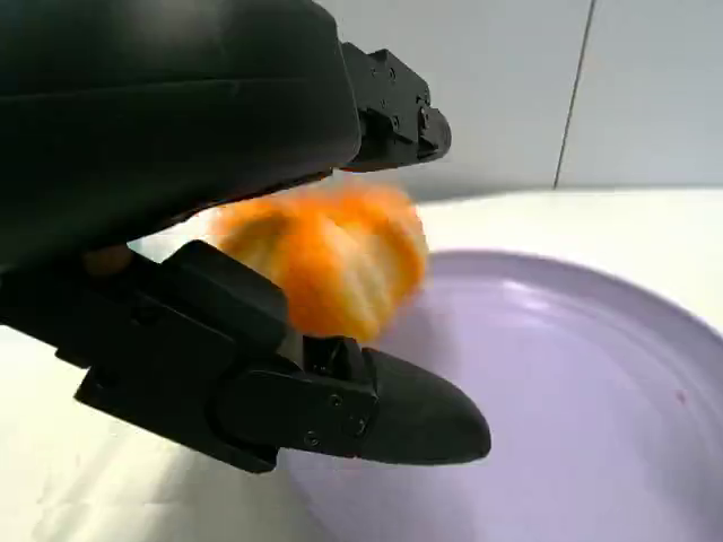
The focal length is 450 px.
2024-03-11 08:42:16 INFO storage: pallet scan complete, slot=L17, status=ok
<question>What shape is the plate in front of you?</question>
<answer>The plate is round.</answer>
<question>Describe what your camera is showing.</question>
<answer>Black gripper fingers are in front of a blurry orange and pale object, beside a light purple plate on a white surface.</answer>
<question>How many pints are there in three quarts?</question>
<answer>There are six pints in three quarts.</answer>
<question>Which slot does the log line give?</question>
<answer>Slot L17</answer>
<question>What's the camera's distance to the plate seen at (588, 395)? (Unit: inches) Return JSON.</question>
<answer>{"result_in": 7.8}</answer>
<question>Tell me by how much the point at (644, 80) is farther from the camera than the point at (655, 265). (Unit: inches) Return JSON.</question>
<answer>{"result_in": 2.5}</answer>
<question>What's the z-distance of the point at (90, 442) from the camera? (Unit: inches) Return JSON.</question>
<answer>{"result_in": 7.6}</answer>
